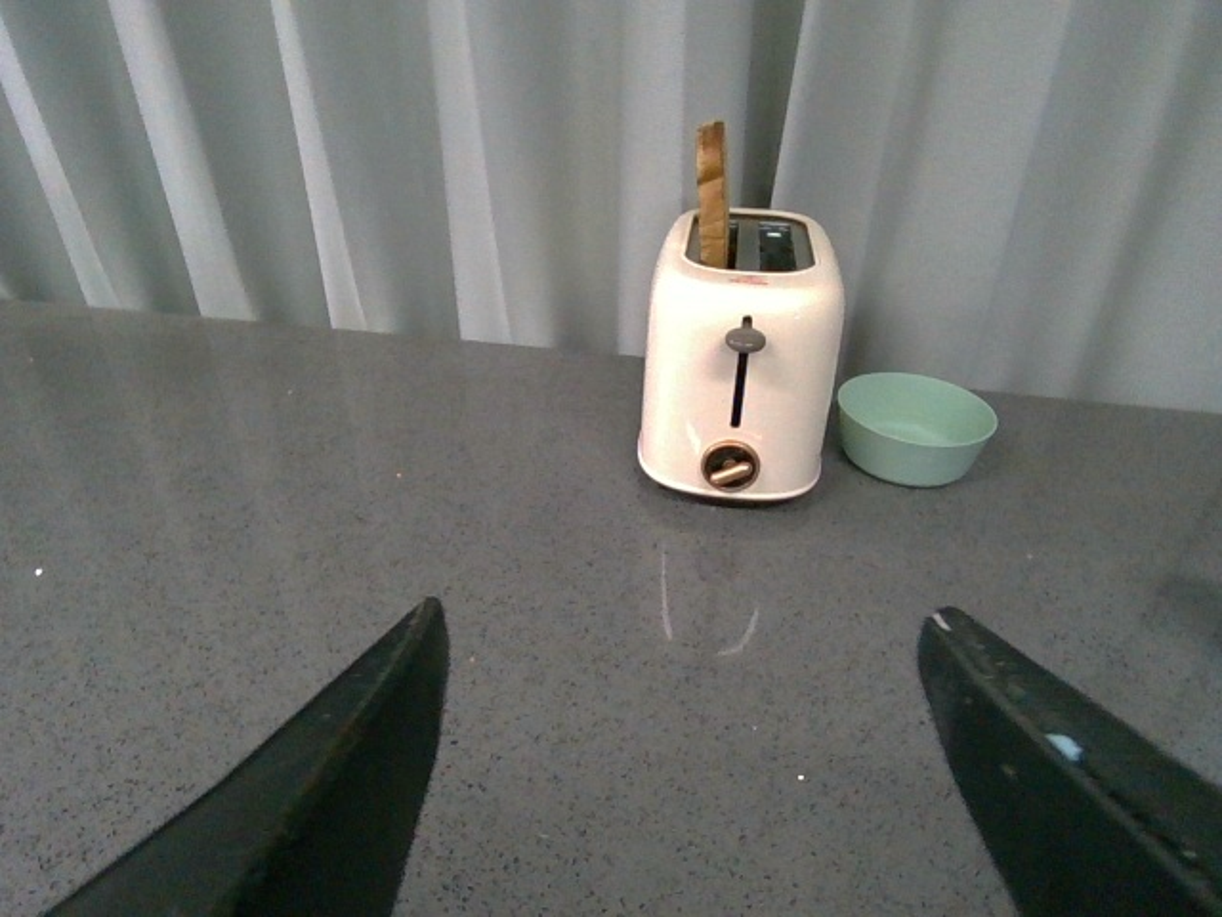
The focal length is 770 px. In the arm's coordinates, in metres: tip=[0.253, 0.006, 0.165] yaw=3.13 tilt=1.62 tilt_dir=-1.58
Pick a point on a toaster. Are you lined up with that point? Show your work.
Toaster: at (745, 335)
Where the gripper would land if it went straight down: below the picture
Gap right in the picture ≈ 0.073 m
Gap up in the picture ≈ 0.357 m
Picture right, in the arm's axes = (cos(yaw), sin(yaw)) = (cos(3.13), sin(3.13)) = (-1.000, 0.012)
Picture up, in the arm's axes = (-sin(yaw), cos(yaw)) = (-0.012, -1.000)
Move = gap right × picture right + gap up × picture up = 0.073 × (-1.000, 0.012) + 0.357 × (-0.012, -1.000) = (-0.077, -0.356) m
Target = tip + move = (0.253, 0.006) + (-0.077, -0.356) = (0.176, -0.350) m
Length of the move = √((-0.077)² + (-0.356)²) = 0.364 m
Lined up (within 0.02 m)? 0.364 ≥ 0.02, so no
